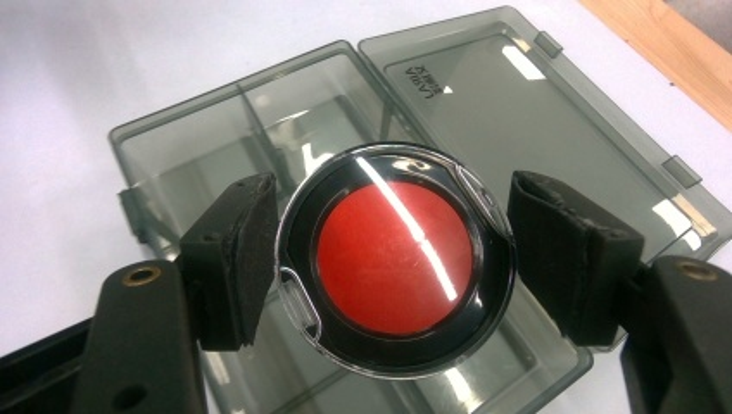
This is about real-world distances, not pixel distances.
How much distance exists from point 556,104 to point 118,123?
27.8 centimetres

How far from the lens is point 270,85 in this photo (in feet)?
0.650

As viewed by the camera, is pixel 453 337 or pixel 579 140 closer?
pixel 453 337

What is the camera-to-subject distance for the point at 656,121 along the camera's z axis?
0.247 metres

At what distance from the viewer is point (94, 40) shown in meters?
0.254

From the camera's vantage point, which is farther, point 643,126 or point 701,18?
point 701,18

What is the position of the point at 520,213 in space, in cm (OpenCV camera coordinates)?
(3.8, 0.2, 9.3)

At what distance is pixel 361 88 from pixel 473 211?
179 millimetres

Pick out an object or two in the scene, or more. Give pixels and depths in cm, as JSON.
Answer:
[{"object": "round compact", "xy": [396, 275], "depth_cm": 8.4}]

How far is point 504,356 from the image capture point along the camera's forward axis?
18.0 centimetres

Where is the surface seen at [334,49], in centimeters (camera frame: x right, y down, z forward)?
(-1.7, -8.7, 20.6)

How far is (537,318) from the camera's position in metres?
0.188

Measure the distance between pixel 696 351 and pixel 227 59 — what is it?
27.2 centimetres

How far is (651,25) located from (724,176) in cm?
15.3

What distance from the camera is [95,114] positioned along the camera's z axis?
0.750 feet

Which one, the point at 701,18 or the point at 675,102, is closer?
the point at 675,102

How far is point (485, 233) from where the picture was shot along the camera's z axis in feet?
0.282

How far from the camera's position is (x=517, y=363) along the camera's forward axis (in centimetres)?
17.9
